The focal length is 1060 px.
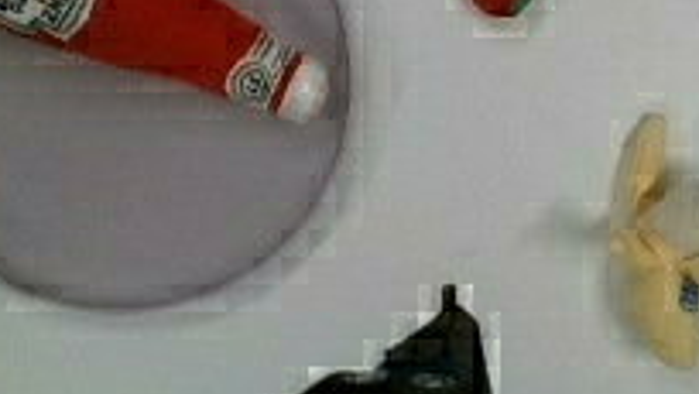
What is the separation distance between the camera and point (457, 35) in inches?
22.27

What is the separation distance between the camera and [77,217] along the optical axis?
0.572 meters

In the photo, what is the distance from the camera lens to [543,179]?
0.564m

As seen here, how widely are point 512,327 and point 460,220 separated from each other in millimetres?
63

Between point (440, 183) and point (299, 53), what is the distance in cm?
10.2

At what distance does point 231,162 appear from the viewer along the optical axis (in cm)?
56.7

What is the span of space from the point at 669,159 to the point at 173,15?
271 millimetres

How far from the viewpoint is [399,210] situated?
22.35 inches

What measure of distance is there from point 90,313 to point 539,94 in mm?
268

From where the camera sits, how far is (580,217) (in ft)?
1.842

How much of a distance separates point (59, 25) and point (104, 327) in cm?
16.2

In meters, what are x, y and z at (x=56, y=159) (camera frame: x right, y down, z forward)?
(-0.155, -0.020, 0.573)

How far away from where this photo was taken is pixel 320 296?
0.569 meters

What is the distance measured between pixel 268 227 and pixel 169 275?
0.059m

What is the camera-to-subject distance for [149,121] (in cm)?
57.1

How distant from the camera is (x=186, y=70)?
53.9cm

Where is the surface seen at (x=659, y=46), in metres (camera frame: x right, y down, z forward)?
(0.167, -0.081, 0.559)

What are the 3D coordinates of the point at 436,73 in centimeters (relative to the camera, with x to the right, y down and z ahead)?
(4.7, -6.7, 56.6)
